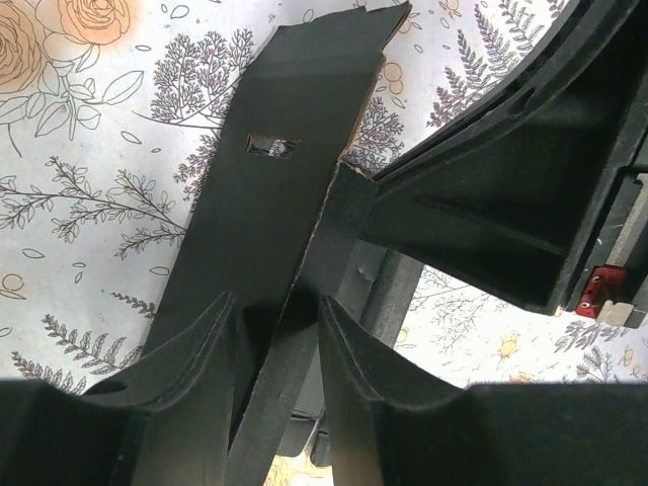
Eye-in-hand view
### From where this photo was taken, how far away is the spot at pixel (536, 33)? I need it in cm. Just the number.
26.8

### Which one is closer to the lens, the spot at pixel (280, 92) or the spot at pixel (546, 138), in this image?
spot at pixel (546, 138)

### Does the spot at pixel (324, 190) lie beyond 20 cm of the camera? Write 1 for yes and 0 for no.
0

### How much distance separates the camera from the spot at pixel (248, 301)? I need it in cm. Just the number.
15.0

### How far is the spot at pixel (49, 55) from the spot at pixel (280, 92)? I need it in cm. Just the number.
9.1

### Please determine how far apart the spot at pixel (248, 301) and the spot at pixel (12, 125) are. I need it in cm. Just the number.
11.5

